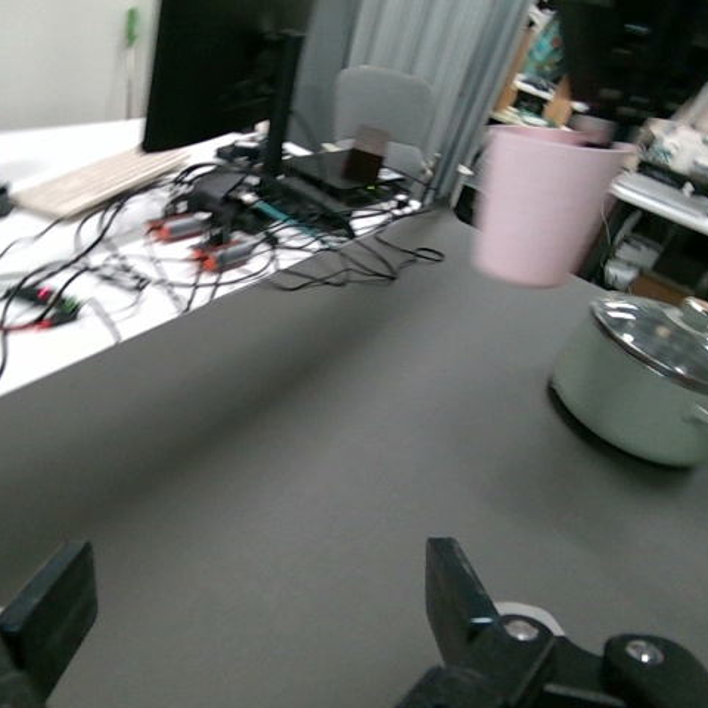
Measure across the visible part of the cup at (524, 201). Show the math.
Actual size ~ 8.3 cm
Opposite edges: (479, 190), (599, 221)
Size in the image = sqrt((599 - 479)**2 + (221 - 190)**2) = 124 px
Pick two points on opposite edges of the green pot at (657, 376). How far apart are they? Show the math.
Actual size ~ 21.8 cm
Opposite edges: (620, 448), (707, 302)
Size in the image = sqrt((707 - 620)**2 + (448 - 302)**2) = 170 px
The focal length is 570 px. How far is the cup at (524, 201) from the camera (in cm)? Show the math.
Depth = focal length * actual size / size in the image = 570 * 8.3 / 124 = 38.2 cm
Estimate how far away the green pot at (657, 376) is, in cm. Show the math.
Depth = focal length * actual size / size in the image = 570 * 21.8 / 170 = 73.1 cm
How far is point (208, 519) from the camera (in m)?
0.541
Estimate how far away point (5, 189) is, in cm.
91.3
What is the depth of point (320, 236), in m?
1.078
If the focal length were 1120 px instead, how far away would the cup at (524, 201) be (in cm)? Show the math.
Depth = focal length * actual size / size in the image = 1120 * 8.3 / 124 = 75.0 cm
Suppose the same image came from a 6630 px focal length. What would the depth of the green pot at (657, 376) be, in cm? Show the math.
Depth = focal length * actual size / size in the image = 6630 * 21.8 / 170 = 850.2 cm
